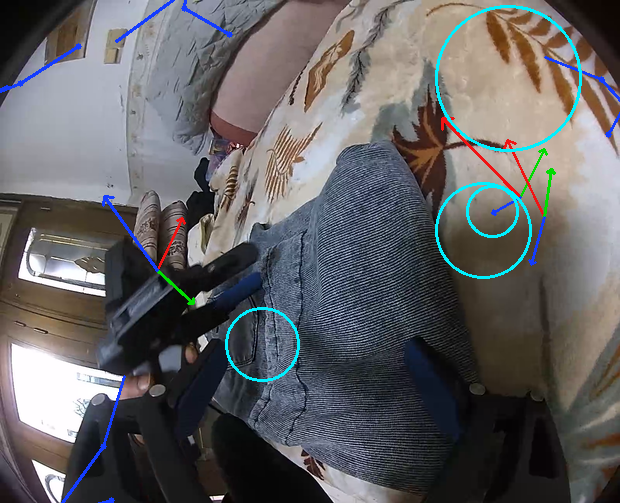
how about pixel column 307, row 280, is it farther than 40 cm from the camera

No.

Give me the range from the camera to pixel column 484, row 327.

About 7.6 cm from the camera.

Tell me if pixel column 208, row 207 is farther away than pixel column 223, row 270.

Yes.

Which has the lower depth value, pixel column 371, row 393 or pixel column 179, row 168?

Pixel column 371, row 393 is closer.

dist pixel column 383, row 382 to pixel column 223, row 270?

12.9 cm

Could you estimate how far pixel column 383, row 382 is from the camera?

10.6 cm from the camera.

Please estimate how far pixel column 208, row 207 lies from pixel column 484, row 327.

I get 91.8 cm.

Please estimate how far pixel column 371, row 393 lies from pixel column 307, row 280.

That's roughly 8.7 cm.

